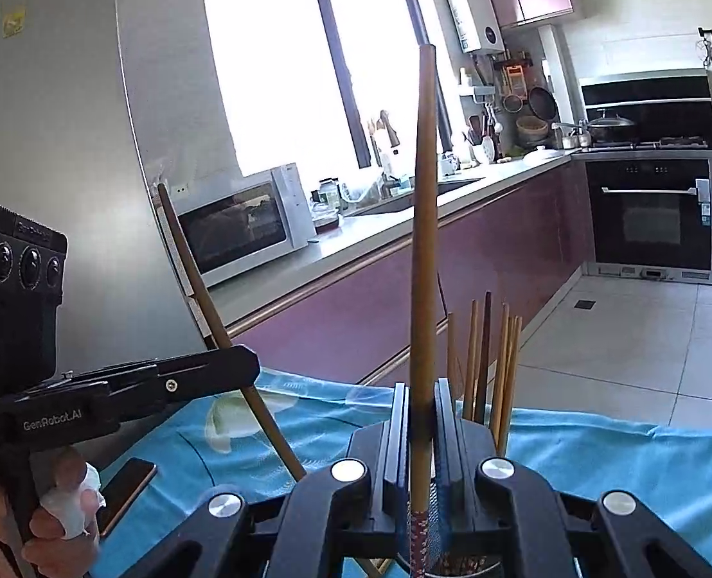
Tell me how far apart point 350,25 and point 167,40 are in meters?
1.069

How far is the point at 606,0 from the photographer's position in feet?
5.499

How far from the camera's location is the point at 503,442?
0.729 ft

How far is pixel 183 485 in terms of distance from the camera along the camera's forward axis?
436 millimetres

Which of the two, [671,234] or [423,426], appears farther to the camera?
[671,234]

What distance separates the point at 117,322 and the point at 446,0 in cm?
256.3

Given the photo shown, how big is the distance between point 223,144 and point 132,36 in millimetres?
579

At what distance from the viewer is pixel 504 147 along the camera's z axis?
232.9 centimetres

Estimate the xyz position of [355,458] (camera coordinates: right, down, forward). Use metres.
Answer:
(-0.001, 0.041, 0.089)

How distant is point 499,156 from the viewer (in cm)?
229.9

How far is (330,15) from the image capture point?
5.494 feet

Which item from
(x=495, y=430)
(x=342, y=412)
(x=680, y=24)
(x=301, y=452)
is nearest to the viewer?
(x=495, y=430)

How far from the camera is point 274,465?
0.437m

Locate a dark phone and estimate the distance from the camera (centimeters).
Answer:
(126, 493), 42.8 centimeters

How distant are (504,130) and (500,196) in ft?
3.828

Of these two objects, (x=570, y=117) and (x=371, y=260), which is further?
(x=570, y=117)

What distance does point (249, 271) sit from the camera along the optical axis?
43.06 inches

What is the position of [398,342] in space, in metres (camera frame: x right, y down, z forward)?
(0.125, 0.161, 1.172)

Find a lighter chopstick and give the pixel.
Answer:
(421, 239)
